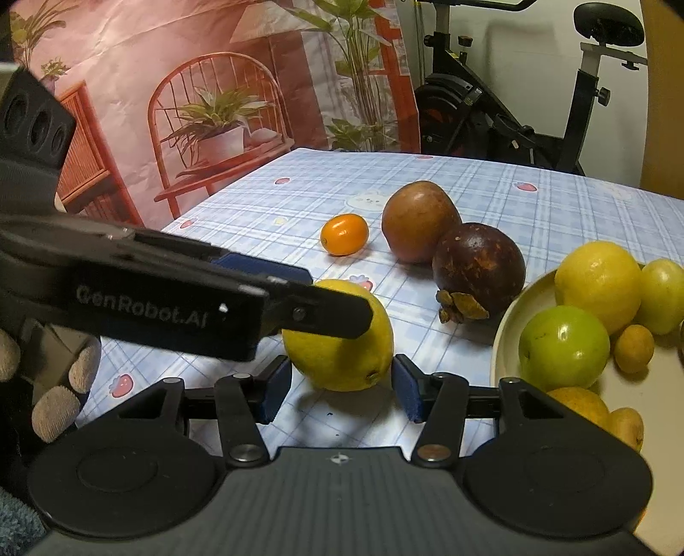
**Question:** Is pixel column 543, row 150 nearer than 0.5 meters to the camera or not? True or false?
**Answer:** False

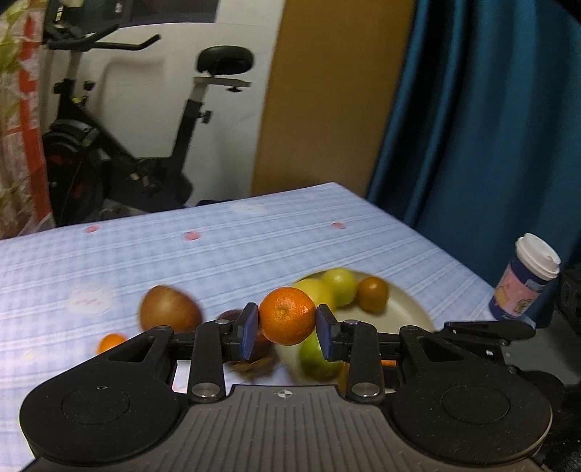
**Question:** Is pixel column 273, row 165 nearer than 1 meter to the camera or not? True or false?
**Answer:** True

